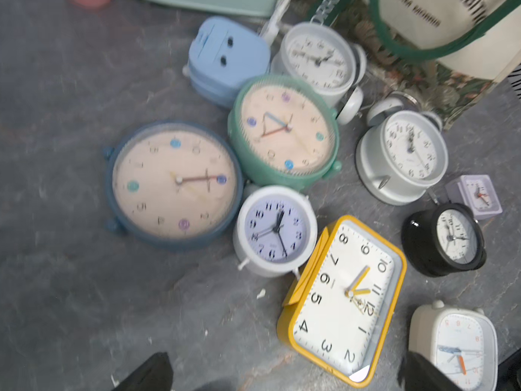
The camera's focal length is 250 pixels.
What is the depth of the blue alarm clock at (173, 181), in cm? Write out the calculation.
Physical span ≈ 12.4 cm
Edges: (173, 121), (174, 249)
Apparent span = √((174 - 173)² + (249 - 121)²) = 128 px
Distance from the camera = focal length × physical span / apparent span = 250 × 12.4 / 128 = 24.2 cm
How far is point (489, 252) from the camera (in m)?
0.387
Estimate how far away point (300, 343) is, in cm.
24.3
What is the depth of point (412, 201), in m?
0.371
